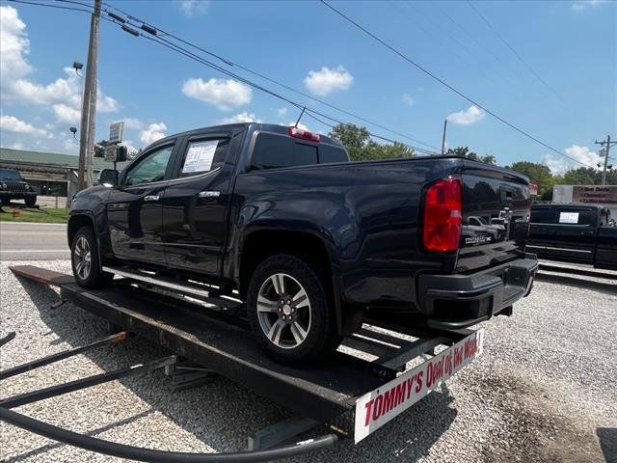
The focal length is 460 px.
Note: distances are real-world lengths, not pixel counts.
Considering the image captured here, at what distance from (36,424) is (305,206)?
6.40 ft

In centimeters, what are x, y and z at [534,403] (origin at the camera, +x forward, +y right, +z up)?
(396, 193, -147)

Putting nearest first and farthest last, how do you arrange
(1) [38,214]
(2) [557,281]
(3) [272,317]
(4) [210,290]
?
1. (3) [272,317]
2. (4) [210,290]
3. (2) [557,281]
4. (1) [38,214]

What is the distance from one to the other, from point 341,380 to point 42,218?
1923 cm

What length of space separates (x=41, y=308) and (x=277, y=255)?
4.41 meters

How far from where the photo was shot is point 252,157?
12.6 ft

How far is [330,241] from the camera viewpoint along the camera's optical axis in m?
2.83

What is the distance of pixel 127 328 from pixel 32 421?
1604 millimetres

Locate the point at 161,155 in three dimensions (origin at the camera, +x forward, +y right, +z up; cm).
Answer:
(473, -150, 77)

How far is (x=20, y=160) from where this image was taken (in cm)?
5700

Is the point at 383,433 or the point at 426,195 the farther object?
the point at 383,433

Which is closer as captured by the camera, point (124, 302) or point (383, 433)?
point (383, 433)

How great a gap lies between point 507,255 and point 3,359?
15.5ft

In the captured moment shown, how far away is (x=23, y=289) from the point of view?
21.8ft

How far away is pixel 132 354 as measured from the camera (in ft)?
15.4

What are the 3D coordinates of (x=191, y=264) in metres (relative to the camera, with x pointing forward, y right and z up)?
(4.04, -1.02, -0.29)

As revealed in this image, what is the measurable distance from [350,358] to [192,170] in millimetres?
2201

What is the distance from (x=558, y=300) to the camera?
8430mm

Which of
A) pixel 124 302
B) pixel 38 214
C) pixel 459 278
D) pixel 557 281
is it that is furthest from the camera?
pixel 38 214

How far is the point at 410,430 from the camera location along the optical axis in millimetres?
3402

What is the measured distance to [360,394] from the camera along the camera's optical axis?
2.62 meters

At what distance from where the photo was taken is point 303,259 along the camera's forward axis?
10.1 ft

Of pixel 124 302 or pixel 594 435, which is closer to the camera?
pixel 594 435
